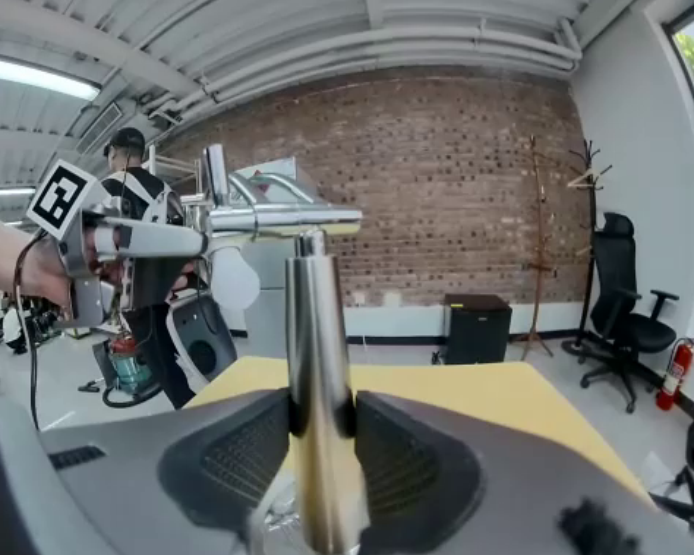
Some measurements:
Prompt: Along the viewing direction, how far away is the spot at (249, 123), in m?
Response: 1.862

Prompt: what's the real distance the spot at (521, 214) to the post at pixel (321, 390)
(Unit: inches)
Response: 88.5

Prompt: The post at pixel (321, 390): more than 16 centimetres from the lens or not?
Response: No.

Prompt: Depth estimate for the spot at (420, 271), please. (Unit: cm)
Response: 186.8

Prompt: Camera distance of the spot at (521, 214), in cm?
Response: 162.9

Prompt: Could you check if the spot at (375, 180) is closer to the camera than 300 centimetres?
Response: Yes.

